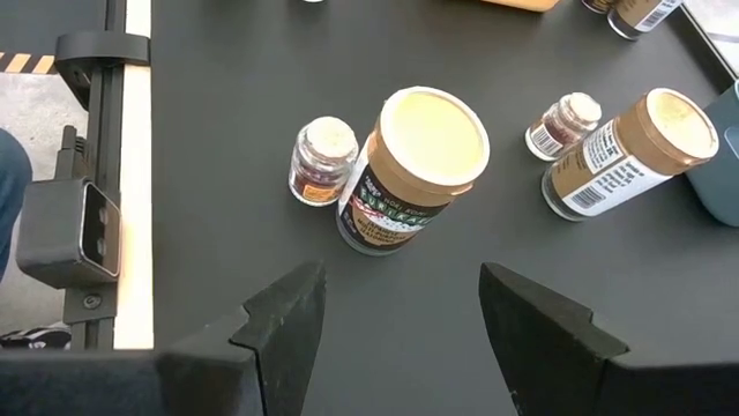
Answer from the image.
Projected onto the approach axis, the distance from the fingertips to the wide tan-lidded round jar seen at (417, 168) comes to 7 centimeters.
Horizontally, the wide tan-lidded round jar seen at (417, 168) is offset from the gripper to the right.
In the camera picture, the jaws need to travel toward the wide tan-lidded round jar seen at (417, 168) by going up.
